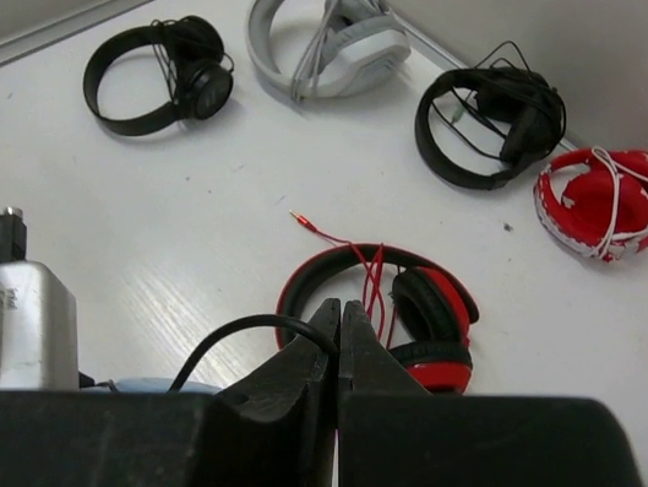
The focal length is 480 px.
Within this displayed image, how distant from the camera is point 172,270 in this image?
0.50m

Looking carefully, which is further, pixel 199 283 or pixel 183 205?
pixel 183 205

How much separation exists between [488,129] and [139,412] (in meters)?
0.64

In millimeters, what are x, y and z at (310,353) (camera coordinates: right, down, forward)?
(-3, 22, 98)

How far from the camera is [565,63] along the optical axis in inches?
22.37

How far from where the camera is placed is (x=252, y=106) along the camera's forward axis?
2.001 feet

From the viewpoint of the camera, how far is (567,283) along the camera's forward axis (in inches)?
20.14

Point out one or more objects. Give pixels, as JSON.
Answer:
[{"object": "thin dark cable", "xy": [252, 319]}]

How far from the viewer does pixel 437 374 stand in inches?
14.76

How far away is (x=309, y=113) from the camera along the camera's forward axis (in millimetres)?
610

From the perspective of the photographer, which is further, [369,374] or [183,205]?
[183,205]

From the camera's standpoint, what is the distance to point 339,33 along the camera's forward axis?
1.794 feet

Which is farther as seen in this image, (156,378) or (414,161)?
(414,161)

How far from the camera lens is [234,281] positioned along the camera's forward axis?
495 millimetres

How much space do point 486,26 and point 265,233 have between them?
1.334 feet

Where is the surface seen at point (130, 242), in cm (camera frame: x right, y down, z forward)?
(-19.9, -0.1, 51.0)

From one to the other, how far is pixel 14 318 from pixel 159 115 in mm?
458

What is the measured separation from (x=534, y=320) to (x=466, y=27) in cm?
41.4
